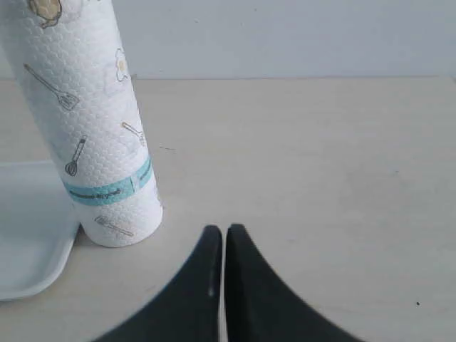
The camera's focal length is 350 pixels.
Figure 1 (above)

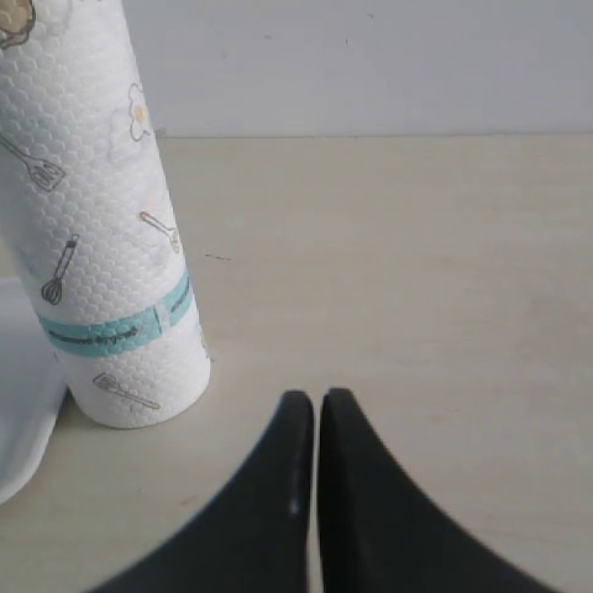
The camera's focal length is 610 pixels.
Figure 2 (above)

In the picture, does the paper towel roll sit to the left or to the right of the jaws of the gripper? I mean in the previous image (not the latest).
left
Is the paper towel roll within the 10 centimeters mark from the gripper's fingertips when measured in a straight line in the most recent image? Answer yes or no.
No.
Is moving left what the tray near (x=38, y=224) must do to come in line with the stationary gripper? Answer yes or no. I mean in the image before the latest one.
No.
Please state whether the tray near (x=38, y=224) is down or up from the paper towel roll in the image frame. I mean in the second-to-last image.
down
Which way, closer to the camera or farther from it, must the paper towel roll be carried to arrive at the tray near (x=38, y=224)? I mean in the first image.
farther
